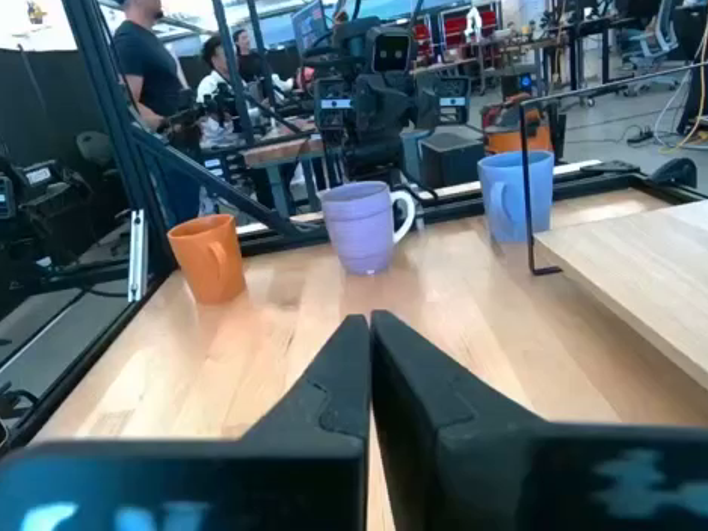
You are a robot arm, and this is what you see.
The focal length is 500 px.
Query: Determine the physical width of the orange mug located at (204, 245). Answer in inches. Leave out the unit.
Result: 3.0
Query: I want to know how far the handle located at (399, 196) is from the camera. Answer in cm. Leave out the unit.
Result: 62.3
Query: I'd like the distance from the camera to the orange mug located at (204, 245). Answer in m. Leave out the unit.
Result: 0.592
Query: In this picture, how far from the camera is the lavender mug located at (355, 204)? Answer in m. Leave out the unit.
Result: 0.570
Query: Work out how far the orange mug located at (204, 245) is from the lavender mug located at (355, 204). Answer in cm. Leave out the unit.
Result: 18.6
